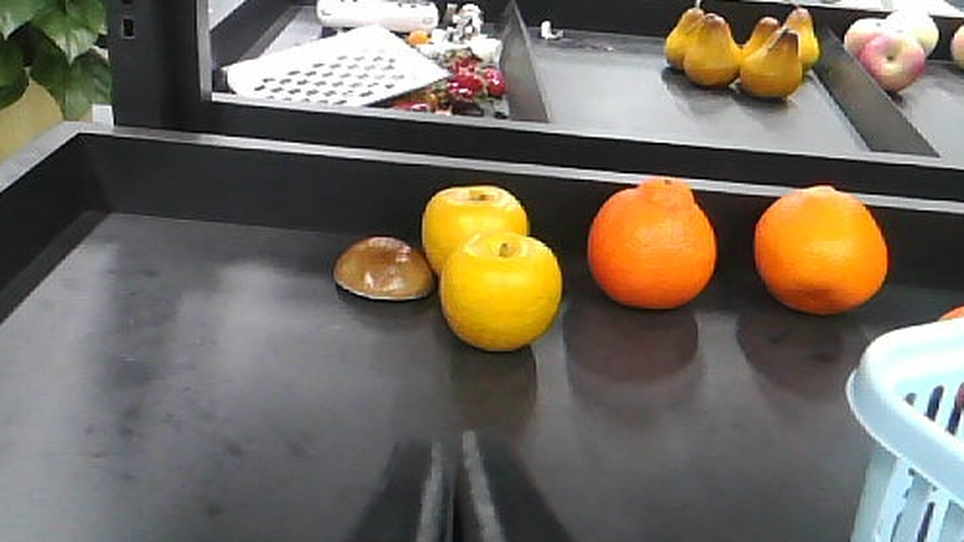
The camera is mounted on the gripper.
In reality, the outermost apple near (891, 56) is 8 cm wide.
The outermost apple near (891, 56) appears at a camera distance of 131 cm.
